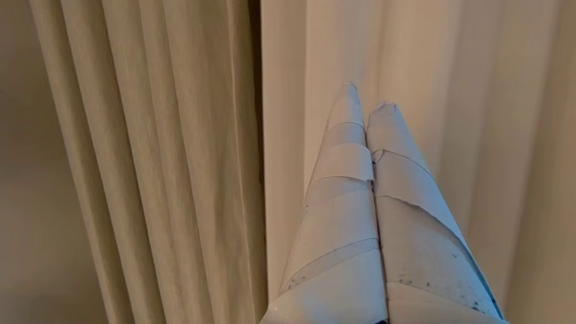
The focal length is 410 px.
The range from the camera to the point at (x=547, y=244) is thirty-four centimetres.
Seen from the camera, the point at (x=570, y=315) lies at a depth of thirty-five centimetres.
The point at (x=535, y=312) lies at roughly thirty-eight centimetres from the camera.
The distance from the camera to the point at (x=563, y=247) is thirty-three centimetres.
